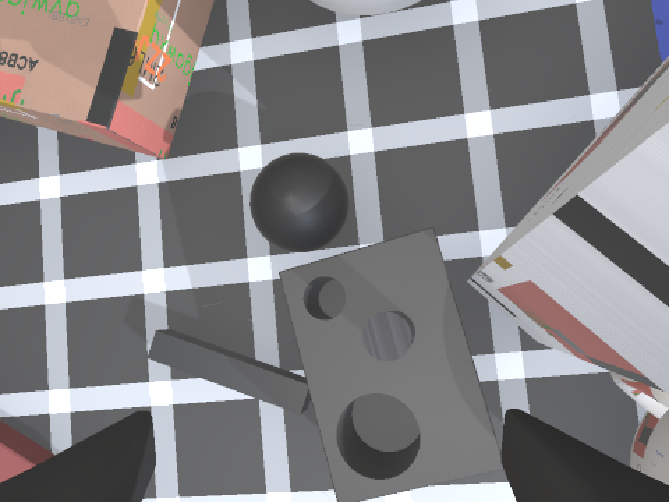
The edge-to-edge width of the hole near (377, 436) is 30 mm.
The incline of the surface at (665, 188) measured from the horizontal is 90°.
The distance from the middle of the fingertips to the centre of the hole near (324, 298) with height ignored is 34 mm.
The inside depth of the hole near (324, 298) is 27 mm.
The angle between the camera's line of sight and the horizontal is 79°.
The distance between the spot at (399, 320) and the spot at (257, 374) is 100 mm.
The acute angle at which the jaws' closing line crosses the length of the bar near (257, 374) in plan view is 18°.
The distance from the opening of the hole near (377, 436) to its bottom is 38 mm.
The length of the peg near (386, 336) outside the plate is 29 mm.
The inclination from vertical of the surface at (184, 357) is 90°.
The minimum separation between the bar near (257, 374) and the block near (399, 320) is 9 mm.
